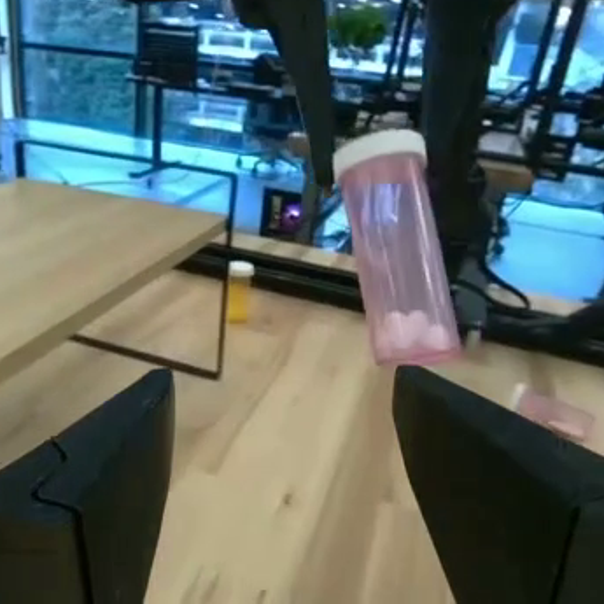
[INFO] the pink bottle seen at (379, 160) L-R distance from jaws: 1.2 inches to the right
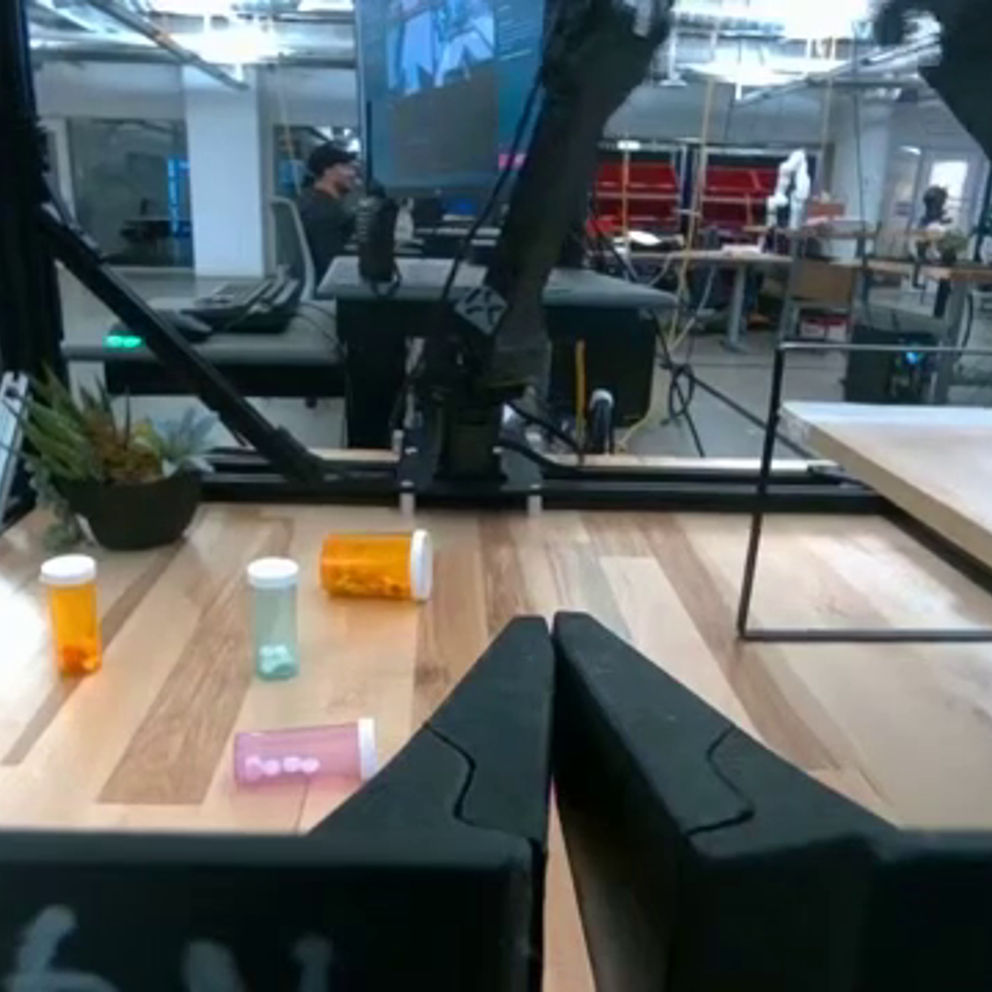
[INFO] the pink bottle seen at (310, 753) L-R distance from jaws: 3.4 inches to the left
